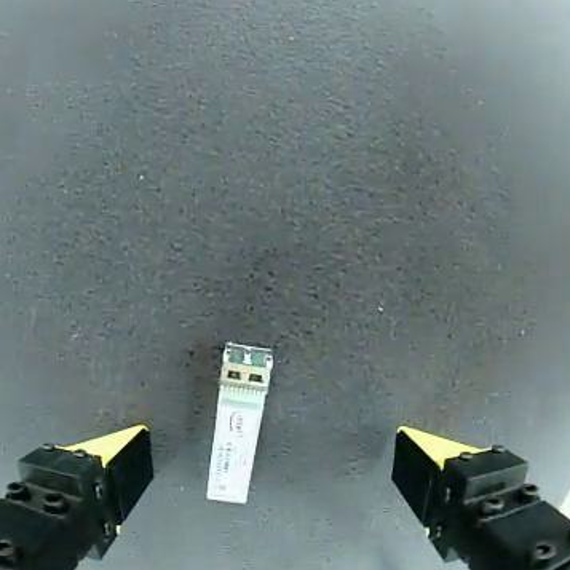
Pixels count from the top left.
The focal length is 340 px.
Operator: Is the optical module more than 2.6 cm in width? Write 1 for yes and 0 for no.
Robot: 0
